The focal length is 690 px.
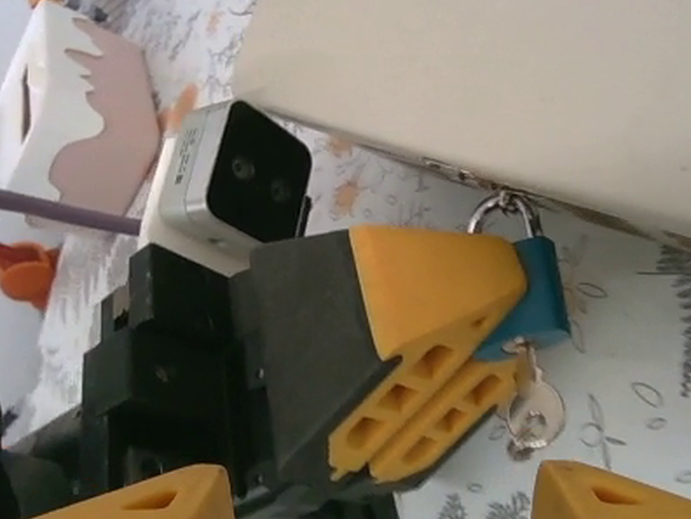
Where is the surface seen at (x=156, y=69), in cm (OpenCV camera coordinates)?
(-16.1, -16.3, 59.2)

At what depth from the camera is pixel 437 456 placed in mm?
186

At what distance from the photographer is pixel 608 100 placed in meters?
0.121

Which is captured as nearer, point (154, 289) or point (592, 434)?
point (154, 289)

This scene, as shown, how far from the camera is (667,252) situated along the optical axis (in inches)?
7.47

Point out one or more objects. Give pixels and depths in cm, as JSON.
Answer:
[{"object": "box", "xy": [656, 58], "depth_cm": 11.3}, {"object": "padlock", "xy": [540, 299], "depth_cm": 15.7}]

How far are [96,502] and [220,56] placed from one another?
0.442 m

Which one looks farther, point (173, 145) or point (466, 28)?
point (173, 145)

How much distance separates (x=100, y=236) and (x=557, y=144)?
0.530 metres

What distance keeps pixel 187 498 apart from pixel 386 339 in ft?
0.235

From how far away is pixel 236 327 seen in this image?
0.186 meters

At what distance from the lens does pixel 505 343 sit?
160 mm

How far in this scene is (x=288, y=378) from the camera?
0.160 metres

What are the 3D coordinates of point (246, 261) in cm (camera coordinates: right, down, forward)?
(-3.3, 0.1, 23.7)

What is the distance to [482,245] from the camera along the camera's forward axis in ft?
0.531

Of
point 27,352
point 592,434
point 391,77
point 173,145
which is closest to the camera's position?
point 391,77

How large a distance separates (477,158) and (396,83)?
3.5 cm

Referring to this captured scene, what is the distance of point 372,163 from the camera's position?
0.312m
